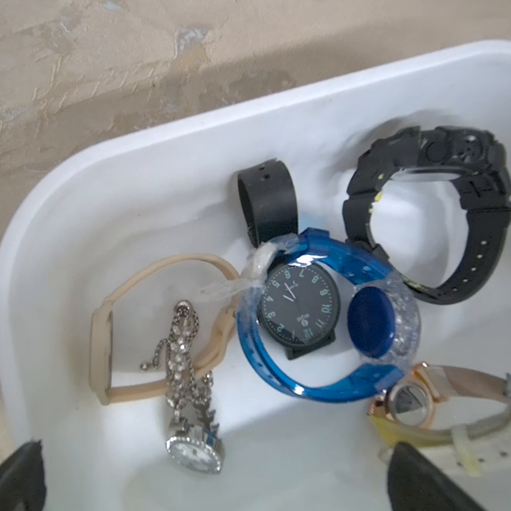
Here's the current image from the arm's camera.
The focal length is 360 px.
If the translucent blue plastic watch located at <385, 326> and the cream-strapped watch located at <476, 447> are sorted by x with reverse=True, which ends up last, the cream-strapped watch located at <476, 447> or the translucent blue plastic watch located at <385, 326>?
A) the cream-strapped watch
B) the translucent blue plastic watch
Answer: B
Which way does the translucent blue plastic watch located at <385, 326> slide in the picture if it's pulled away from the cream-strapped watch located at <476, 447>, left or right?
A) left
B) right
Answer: A
